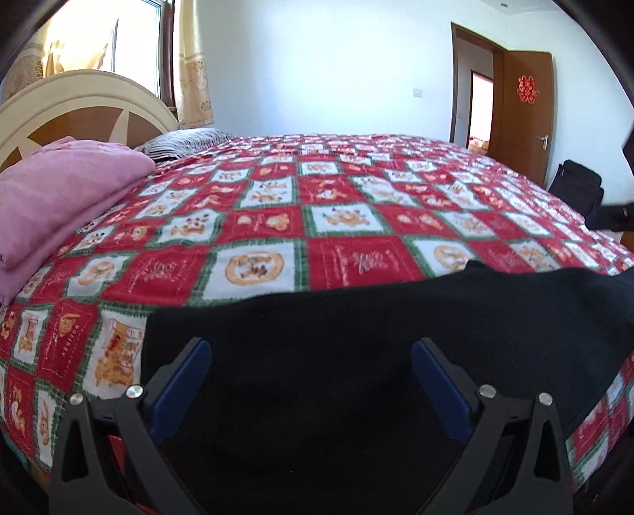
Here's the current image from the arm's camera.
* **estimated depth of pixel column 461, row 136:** 131 inches
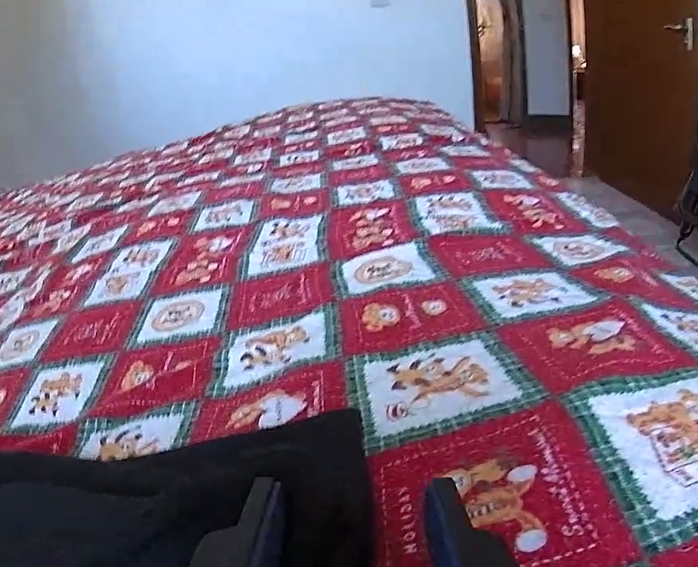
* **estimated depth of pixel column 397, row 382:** 10 inches
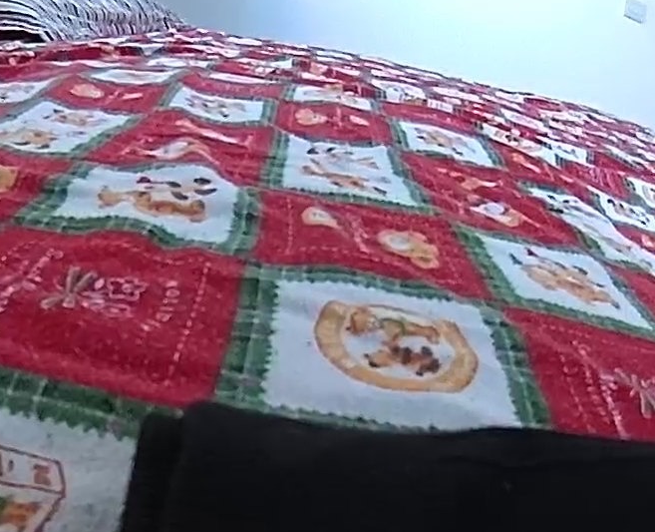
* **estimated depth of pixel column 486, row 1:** 87 inches
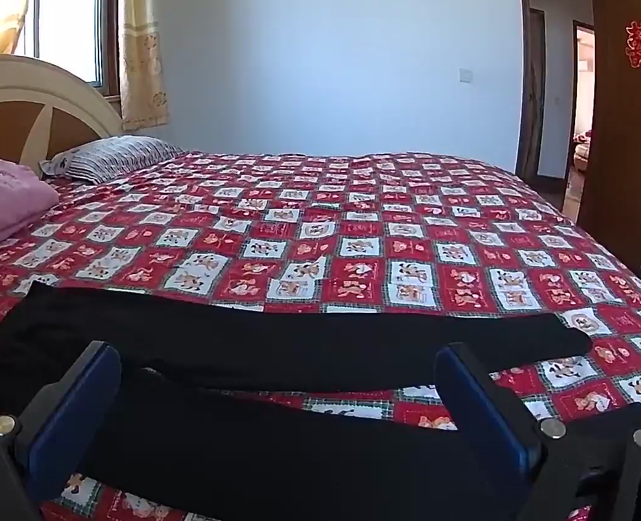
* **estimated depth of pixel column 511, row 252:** 30 inches
